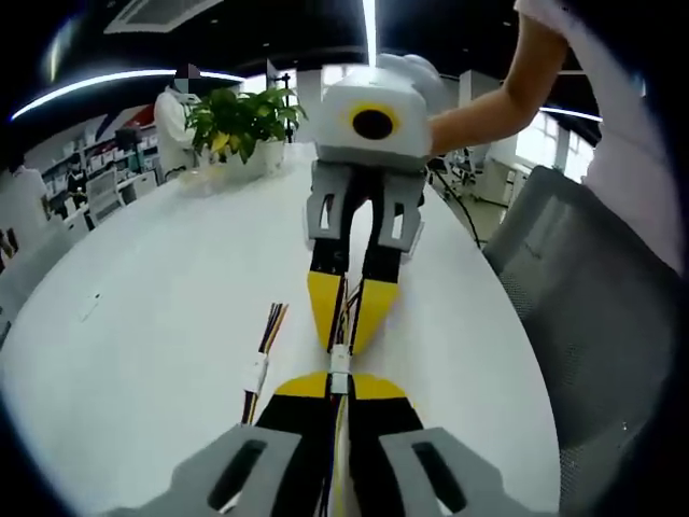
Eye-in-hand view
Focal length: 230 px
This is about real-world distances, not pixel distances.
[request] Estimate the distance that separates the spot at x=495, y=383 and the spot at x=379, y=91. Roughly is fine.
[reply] 9 in
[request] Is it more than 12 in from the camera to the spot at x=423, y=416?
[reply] No
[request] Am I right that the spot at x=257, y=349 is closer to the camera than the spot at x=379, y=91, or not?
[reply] No
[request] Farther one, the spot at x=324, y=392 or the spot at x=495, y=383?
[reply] The spot at x=495, y=383
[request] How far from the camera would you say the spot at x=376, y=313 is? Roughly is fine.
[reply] 5 in
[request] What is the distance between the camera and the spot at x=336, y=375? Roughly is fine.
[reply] 5 in
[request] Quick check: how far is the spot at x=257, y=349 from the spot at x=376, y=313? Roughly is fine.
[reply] 4 in
